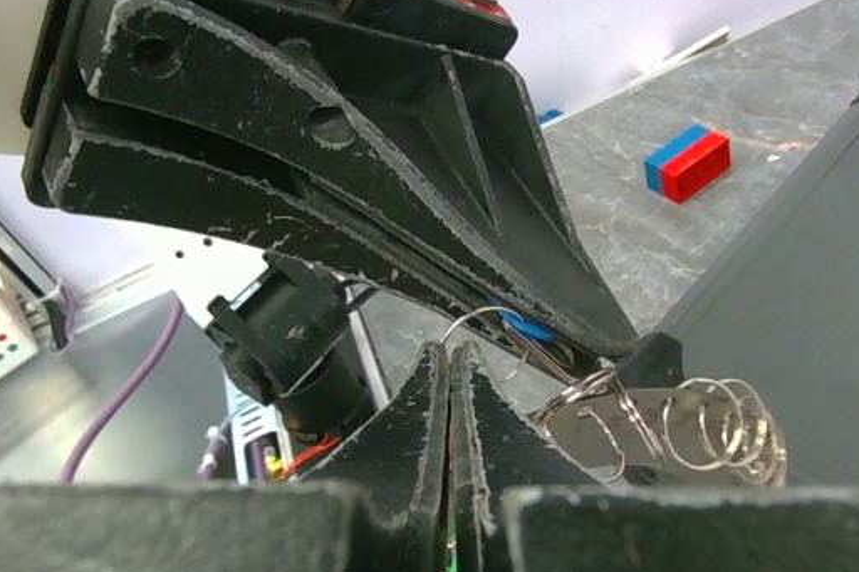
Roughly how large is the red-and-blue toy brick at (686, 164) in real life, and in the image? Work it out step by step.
Physical size ≈ 7.3 cm
Edges: (653, 188), (726, 137)
Size in pixels = √((726 - 653)² + (188 - 137)²) = 89 px
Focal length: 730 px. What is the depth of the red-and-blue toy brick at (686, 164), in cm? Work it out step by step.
Depth = focal length × physical size / size in pixels = 730 × 7.3 / 89 = 59.9 cm
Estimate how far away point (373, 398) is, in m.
0.56
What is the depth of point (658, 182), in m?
0.63
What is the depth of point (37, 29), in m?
0.14
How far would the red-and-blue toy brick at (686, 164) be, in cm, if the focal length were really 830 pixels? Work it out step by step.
Depth = focal length × physical size / size in pixels = 830 × 7.3 / 89 = 68.1 cm
